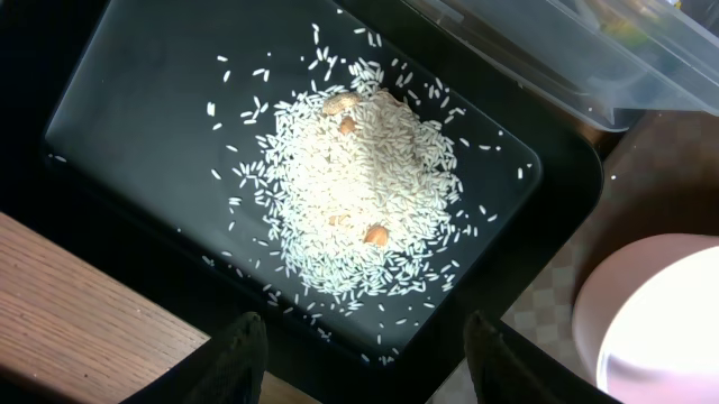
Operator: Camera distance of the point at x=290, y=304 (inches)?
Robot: 8.9
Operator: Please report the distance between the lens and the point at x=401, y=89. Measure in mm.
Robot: 198
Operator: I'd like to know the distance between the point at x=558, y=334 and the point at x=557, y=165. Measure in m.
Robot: 0.110
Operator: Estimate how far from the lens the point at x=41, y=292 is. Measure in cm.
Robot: 23.2
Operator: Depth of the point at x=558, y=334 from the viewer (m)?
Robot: 0.228
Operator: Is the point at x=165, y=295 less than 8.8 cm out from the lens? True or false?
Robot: False
